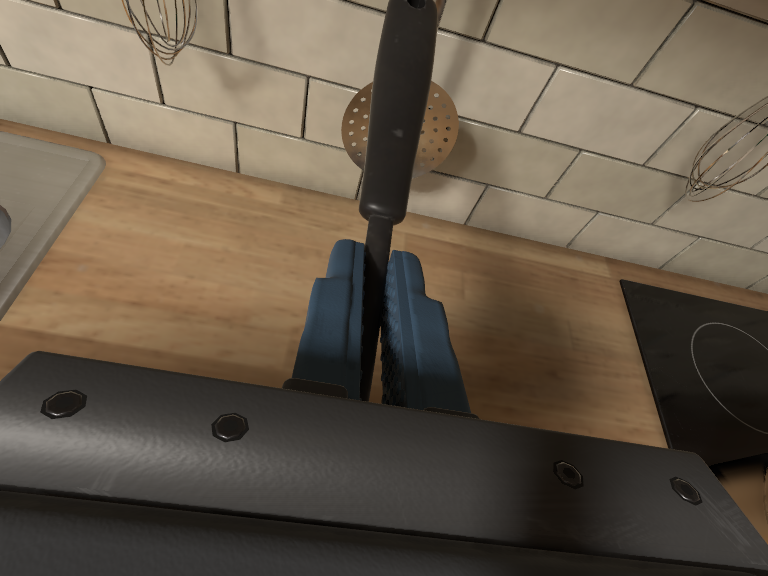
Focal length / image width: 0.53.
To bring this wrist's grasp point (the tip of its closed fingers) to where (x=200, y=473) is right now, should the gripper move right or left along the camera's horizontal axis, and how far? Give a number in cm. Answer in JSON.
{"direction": "left", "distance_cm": 1.8}

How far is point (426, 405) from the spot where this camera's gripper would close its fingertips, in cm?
7.4

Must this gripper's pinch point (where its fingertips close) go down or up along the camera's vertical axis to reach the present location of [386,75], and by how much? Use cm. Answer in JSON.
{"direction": "up", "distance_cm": 8.0}

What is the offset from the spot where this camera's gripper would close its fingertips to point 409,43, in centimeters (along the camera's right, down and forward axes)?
(1.5, -9.8, 2.7)

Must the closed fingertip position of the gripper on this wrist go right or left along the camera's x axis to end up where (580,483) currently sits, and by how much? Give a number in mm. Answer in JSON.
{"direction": "right", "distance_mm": 34}

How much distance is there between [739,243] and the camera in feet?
1.82

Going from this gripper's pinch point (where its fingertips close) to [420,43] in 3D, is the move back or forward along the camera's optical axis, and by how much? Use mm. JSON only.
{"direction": "forward", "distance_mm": 28}

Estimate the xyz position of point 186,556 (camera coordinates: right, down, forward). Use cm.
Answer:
(-2.0, 2.7, 4.2)

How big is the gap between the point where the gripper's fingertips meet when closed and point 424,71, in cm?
9.1

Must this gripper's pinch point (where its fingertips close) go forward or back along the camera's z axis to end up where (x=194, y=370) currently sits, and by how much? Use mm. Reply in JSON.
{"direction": "forward", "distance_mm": 234}

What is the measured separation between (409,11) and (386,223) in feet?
0.34

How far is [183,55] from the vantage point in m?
0.41

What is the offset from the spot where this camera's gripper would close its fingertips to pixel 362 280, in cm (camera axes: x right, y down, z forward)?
(-0.2, 0.5, -2.8)

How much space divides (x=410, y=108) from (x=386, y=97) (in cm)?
1.1

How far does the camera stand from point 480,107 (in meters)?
0.42

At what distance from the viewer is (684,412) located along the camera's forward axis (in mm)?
483

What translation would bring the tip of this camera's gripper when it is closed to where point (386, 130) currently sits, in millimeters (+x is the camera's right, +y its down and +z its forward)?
(5, -54, 10)

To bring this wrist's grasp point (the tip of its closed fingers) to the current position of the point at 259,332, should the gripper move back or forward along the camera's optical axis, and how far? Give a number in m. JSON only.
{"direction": "forward", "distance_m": 0.269}

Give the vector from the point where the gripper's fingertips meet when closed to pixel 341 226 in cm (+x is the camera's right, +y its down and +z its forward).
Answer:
(-4.9, -7.0, 36.9)
